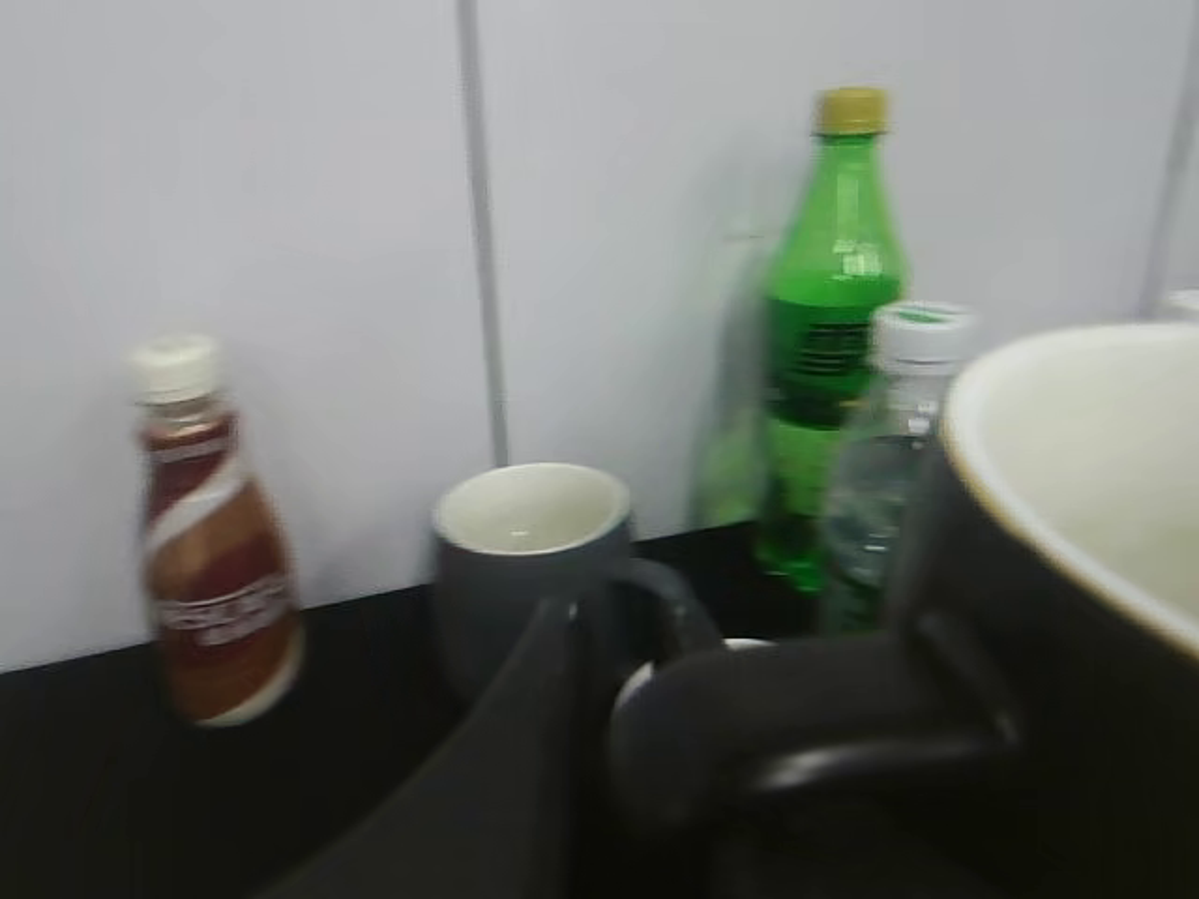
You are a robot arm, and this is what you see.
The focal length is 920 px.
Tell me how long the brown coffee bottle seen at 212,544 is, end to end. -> 15.8 cm.
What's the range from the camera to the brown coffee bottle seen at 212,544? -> 36.1 cm.
